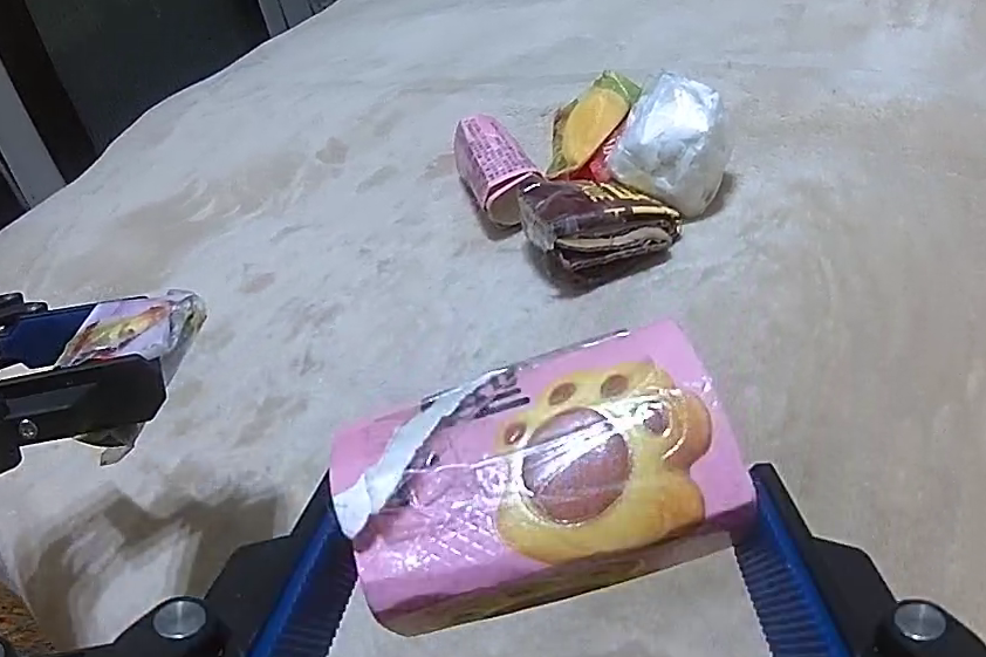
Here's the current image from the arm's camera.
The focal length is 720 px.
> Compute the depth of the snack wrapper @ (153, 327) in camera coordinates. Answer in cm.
18.7 cm
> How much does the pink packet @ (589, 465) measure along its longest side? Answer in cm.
5.8 cm
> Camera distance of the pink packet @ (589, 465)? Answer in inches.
4.0 in
